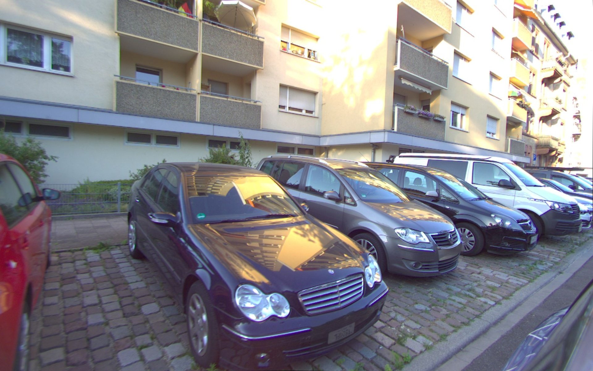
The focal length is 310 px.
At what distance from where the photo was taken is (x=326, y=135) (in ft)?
49.2

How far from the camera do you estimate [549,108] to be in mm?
27282

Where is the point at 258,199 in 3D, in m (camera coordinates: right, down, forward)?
(-0.50, 0.25, 4.45)

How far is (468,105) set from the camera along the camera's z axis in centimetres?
1851

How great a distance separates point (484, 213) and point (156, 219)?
556cm

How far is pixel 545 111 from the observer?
1083 inches

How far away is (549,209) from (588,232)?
3101mm

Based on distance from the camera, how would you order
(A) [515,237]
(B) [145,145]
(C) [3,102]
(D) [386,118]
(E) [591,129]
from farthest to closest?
(E) [591,129], (D) [386,118], (B) [145,145], (C) [3,102], (A) [515,237]

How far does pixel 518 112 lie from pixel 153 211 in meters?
26.6

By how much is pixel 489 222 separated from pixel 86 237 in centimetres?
710

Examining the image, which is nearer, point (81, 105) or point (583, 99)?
point (81, 105)

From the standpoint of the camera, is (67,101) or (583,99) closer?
(67,101)

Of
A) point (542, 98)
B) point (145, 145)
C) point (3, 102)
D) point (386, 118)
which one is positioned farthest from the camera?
point (542, 98)

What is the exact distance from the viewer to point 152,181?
4154mm

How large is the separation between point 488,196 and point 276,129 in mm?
9236

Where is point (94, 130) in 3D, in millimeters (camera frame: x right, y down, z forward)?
(-6862, -1719, 10629)

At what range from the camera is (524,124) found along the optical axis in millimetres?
24599

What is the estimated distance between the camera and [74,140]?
10.3m

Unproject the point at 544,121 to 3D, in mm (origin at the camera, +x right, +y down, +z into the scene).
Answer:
(23541, -5394, 28645)

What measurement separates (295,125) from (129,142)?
24.4 ft

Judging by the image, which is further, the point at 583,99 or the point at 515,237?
the point at 583,99

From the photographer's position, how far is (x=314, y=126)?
1597cm

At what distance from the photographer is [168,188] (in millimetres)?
3558
